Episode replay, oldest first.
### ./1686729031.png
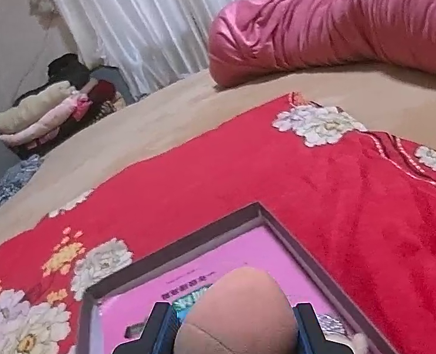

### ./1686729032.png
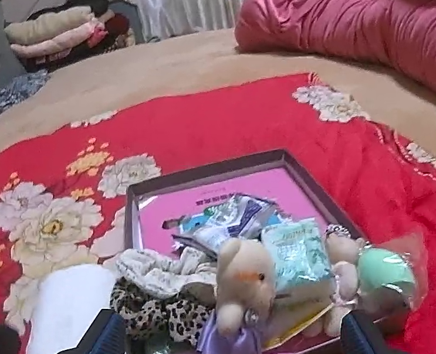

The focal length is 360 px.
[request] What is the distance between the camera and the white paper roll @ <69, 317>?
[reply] Approximately 244 mm.
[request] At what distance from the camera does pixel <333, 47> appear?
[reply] Approximately 1004 mm.
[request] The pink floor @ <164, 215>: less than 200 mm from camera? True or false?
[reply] False.
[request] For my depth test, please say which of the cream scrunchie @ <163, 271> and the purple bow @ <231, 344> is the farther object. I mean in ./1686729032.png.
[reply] The cream scrunchie.
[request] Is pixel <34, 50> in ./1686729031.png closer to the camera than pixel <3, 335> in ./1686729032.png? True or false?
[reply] False.
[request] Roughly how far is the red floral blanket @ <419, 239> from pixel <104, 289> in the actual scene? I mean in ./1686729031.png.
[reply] Approximately 330 mm.
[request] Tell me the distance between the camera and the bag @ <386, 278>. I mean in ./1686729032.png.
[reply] Approximately 245 mm.
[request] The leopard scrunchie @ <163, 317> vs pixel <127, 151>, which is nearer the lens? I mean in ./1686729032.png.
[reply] The leopard scrunchie @ <163, 317>.
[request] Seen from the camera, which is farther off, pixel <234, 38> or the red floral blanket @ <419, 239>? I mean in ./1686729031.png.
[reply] Pixel <234, 38>.
